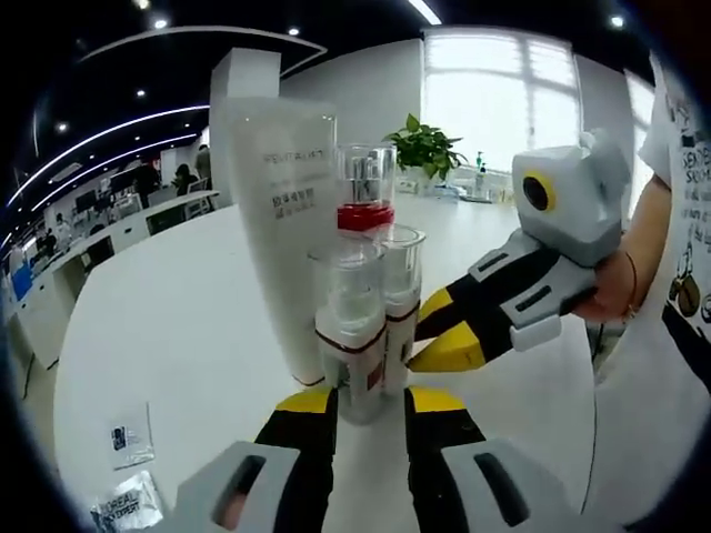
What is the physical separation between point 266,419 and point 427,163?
102.6cm

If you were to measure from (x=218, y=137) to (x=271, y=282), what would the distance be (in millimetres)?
2913

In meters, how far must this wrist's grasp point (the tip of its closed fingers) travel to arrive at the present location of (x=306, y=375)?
0.036

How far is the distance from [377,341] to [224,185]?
2.772 m

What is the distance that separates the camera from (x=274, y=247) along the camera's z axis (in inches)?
3.63

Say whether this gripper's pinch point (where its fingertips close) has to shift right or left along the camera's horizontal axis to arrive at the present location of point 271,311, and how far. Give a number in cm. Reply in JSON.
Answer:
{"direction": "left", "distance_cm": 4.5}

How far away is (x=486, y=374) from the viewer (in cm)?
17.3

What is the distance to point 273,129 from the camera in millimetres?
72

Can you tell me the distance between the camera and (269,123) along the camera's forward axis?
0.230 feet

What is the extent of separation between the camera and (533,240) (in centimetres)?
13.9

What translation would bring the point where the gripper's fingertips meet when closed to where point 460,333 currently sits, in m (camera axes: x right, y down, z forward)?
(0.057, -0.020, 0.002)

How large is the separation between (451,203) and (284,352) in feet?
2.816

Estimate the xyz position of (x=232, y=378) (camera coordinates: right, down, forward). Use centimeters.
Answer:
(-11.4, 8.3, 16.5)

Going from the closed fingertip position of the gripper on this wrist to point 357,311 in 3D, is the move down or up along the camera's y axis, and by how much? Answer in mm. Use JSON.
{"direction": "up", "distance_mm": 38}

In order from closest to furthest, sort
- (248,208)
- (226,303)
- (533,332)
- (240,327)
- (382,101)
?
(248,208), (533,332), (240,327), (226,303), (382,101)

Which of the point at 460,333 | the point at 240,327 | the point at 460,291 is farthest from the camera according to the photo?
the point at 240,327

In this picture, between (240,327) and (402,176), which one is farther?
(402,176)

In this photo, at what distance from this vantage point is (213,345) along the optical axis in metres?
0.194

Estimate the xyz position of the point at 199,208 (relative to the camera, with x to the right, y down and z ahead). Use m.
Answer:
(-2.102, -0.917, 2.302)

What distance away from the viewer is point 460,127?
1.816 metres

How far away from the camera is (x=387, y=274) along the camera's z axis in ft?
0.338

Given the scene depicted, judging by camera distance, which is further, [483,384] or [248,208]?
[483,384]

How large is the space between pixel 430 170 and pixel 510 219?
0.405 meters

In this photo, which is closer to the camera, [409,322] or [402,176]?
[409,322]

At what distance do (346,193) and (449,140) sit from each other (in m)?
1.061

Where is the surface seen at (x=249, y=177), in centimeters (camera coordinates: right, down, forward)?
(-4.4, -3.9, 7.5)

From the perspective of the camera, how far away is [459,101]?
5.520 ft
